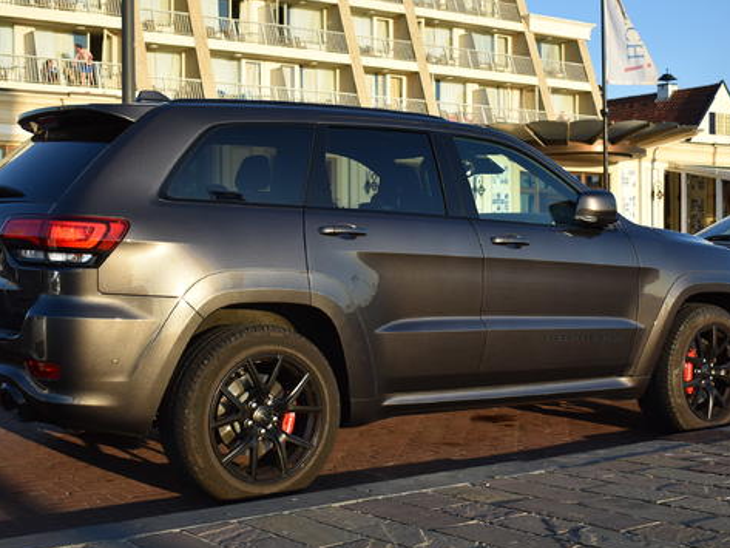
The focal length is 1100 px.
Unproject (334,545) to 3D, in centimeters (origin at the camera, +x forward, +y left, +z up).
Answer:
(348, 10, -86)

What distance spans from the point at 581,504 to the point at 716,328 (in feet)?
8.90

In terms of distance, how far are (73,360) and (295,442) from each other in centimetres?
102

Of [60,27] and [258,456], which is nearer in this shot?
[258,456]

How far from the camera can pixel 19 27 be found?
114ft

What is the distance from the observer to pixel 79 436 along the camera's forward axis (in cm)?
578

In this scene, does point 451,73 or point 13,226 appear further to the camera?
point 451,73

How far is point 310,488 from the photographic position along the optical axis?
5043 mm

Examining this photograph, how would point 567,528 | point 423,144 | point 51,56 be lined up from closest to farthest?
point 567,528
point 423,144
point 51,56

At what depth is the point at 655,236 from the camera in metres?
6.14

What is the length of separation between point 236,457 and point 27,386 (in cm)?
90

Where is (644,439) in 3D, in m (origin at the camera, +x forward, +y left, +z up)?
(6.31, -1.60, -0.95)

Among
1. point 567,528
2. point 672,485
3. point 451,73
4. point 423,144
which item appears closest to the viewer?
point 567,528

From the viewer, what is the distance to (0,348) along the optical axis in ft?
14.9

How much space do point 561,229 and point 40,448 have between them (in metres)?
3.08

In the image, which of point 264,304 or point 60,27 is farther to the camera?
point 60,27

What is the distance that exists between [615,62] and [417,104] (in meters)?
14.8

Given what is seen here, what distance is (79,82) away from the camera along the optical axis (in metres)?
34.9

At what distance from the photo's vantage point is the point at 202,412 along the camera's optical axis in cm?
447

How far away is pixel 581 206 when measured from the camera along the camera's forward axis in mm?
5678

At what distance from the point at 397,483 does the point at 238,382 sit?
0.81 meters

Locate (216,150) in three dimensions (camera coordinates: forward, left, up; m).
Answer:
(4.81, 0.65, 0.54)

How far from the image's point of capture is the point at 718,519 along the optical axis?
151 inches
